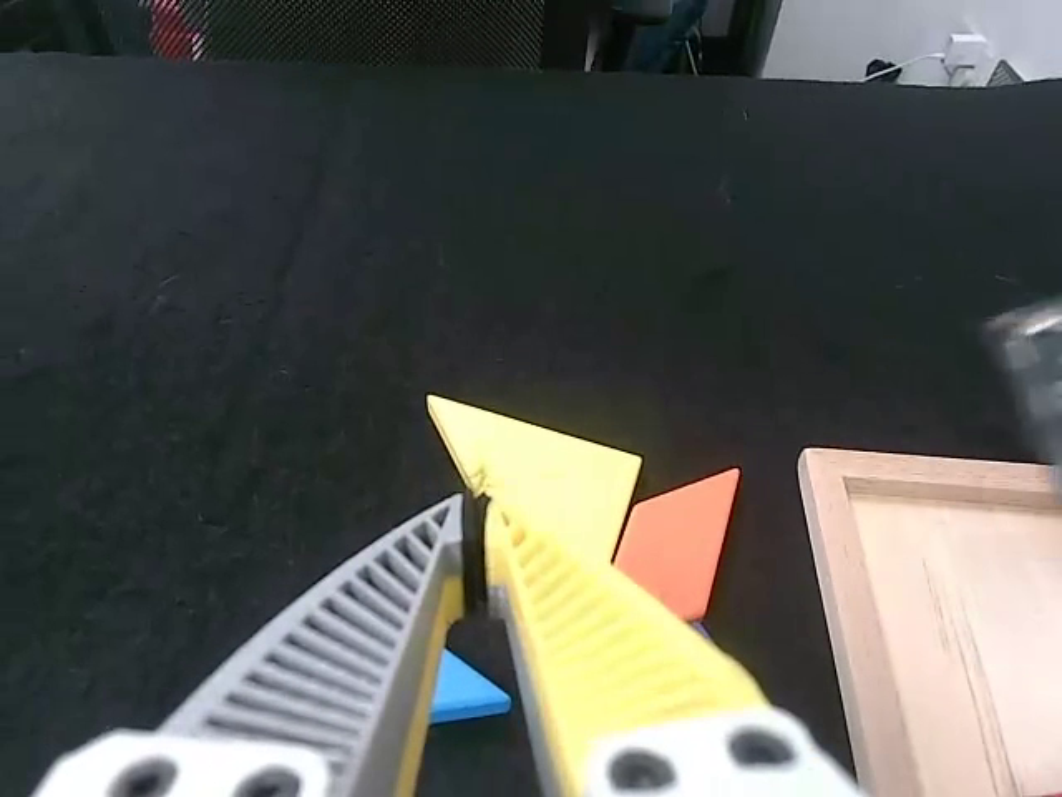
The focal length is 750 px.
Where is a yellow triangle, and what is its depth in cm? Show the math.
Position in the image: (548, 469)
Edges: (452, 458), (625, 510)
Span in pixels = √((625 − 452)² + (510 − 458)²) = 181 px
Actual span ≈ 5.2 cm
Depth = focal length × actual span / span in pixels = 750 × 5.2 / 181 = 21.5 cm
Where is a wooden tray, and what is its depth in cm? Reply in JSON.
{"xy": [830, 563], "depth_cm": 19.9}
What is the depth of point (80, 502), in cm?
21.3
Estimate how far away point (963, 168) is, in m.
0.335
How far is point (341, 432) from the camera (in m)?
0.230
